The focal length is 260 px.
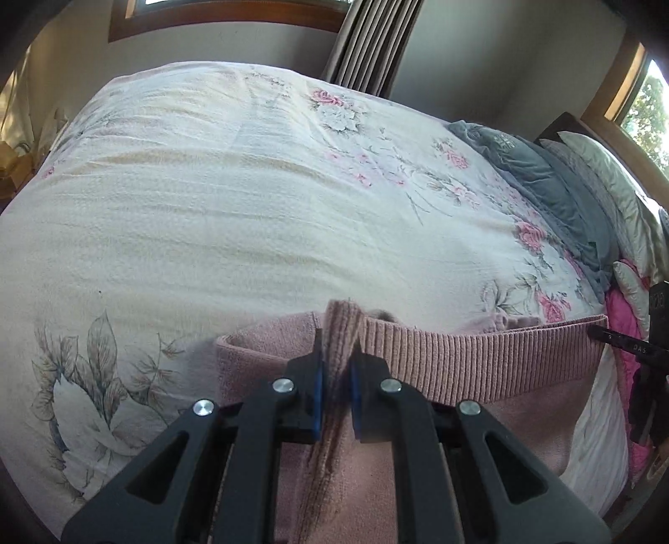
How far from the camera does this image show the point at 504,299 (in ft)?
1.123

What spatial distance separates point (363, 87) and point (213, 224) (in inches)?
52.05

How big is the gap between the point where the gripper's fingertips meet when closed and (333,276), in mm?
132

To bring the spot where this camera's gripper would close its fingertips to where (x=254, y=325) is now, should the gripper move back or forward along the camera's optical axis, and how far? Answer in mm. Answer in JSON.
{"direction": "forward", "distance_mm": 66}

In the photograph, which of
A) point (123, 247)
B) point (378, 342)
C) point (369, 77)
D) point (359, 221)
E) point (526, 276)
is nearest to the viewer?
point (378, 342)

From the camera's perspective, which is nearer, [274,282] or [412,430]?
[412,430]

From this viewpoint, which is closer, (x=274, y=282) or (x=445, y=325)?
(x=274, y=282)

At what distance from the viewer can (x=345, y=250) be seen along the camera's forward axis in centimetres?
28.6

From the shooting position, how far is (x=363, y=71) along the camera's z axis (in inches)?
40.21

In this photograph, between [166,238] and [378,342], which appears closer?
[378,342]

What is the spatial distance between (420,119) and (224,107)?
2.016 ft

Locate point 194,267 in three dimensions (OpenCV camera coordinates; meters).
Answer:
(-0.125, -0.009, 0.205)

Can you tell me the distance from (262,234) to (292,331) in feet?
0.358

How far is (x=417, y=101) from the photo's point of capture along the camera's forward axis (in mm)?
1245

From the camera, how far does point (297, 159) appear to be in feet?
1.174

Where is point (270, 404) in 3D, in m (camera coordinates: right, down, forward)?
(-0.019, 0.037, 0.067)

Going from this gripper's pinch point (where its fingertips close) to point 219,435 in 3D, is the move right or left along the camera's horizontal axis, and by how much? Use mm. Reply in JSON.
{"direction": "left", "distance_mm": 34}

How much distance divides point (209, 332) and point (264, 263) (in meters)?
0.082

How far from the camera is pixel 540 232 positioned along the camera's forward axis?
0.514 m

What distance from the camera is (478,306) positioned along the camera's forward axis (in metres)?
0.321

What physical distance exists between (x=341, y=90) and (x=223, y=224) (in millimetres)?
685

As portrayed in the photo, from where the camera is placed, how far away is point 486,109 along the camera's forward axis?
4.292 feet

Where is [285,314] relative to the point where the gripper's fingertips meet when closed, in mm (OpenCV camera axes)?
(-43, -3, 86)

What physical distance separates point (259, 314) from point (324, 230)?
0.125 meters

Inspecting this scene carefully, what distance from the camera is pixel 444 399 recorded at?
131 mm

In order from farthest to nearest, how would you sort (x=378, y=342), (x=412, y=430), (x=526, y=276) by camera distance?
(x=526, y=276) → (x=378, y=342) → (x=412, y=430)

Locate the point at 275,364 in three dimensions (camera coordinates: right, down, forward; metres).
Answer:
(-0.040, 0.059, 0.163)
